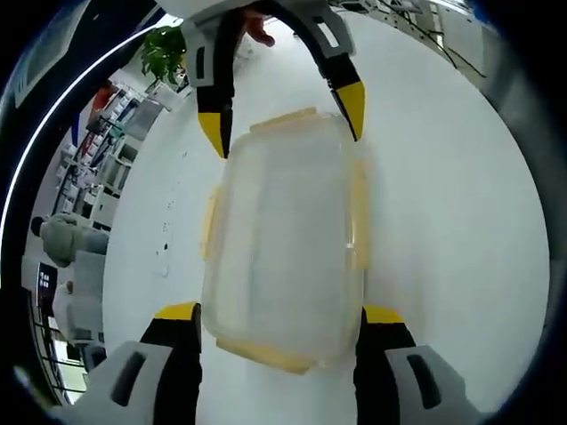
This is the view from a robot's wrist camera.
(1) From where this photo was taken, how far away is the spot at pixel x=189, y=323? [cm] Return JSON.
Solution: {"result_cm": 7.4}
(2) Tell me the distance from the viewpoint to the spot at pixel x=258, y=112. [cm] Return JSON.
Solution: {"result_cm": 30.2}
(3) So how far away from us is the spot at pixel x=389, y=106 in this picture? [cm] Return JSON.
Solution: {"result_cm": 19.2}
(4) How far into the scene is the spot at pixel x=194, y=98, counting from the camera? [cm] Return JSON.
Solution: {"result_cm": 55.4}
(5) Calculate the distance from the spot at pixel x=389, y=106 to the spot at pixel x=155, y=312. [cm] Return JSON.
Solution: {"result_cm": 49.8}
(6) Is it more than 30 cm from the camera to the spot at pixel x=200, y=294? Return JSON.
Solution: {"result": false}
